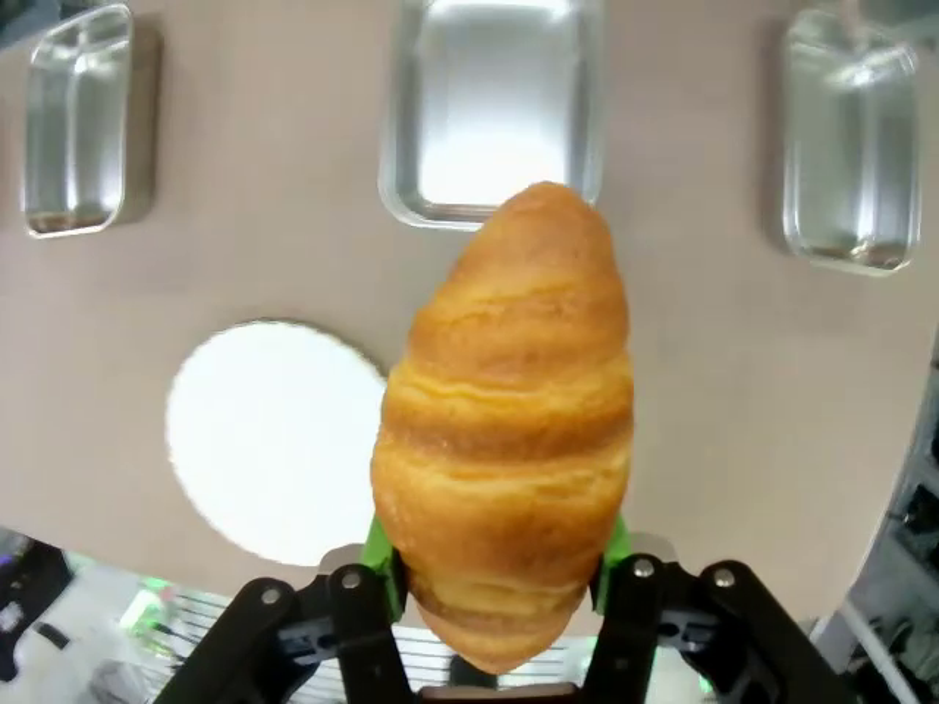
> What's the grasp width for the bread?
Something like 0.053 meters.
> Please estimate how far the bread at column 506, row 426 lies from the steel tray at column 492, row 110.
Looks like 0.309 meters.
> Which of these two is further from the camera: the steel tray, the bread?
The steel tray, I'd say.
